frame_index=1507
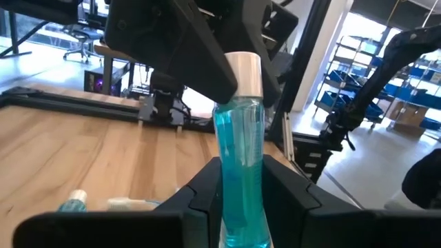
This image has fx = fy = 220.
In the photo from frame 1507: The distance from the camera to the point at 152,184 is 40.0 cm.
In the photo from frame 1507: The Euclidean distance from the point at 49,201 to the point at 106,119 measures 30.8 cm.
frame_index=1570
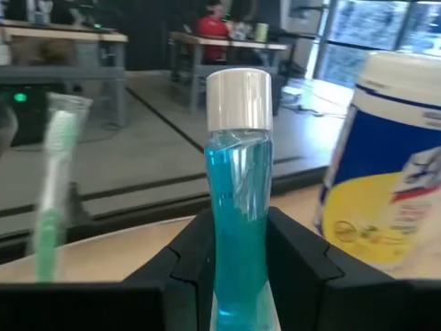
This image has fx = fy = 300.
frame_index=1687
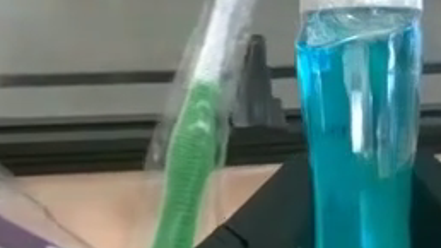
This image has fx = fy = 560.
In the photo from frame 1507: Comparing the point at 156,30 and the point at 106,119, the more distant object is the point at 106,119.
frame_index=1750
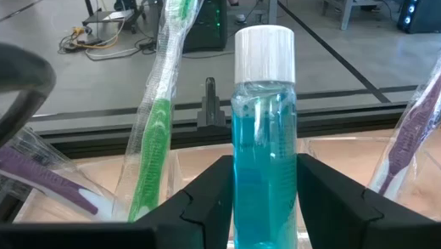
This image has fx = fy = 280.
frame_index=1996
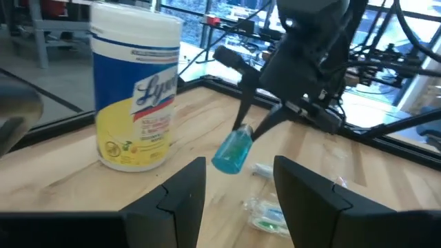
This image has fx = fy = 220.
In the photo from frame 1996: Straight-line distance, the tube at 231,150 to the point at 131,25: 17.8 cm.
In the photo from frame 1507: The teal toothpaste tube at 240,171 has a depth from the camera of 9.4 cm.
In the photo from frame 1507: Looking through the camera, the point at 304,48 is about 61.8 cm away.
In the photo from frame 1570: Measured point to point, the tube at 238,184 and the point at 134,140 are 285.7 cm apart.
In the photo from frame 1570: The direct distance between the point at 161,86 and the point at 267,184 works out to 499.4 cm.
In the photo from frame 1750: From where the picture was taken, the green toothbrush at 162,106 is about 12.8 cm away.
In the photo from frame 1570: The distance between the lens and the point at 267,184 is 9.8 cm.
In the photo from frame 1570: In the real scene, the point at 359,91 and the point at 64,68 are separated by 288.2 cm, point to point.
